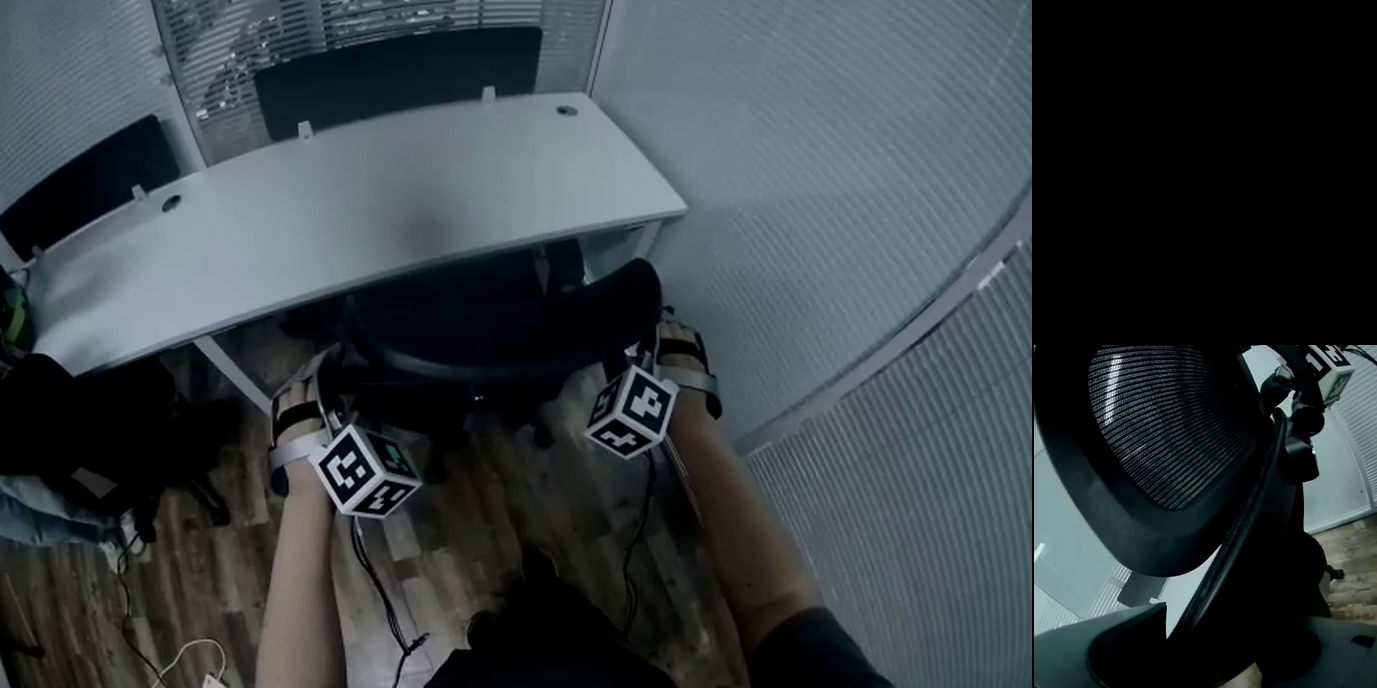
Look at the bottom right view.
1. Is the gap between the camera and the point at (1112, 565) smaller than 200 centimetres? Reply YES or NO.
YES
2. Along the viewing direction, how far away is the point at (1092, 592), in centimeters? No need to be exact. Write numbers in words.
sixty-four centimetres
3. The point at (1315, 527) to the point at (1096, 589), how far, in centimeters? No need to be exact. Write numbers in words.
one hundred seventy-seven centimetres
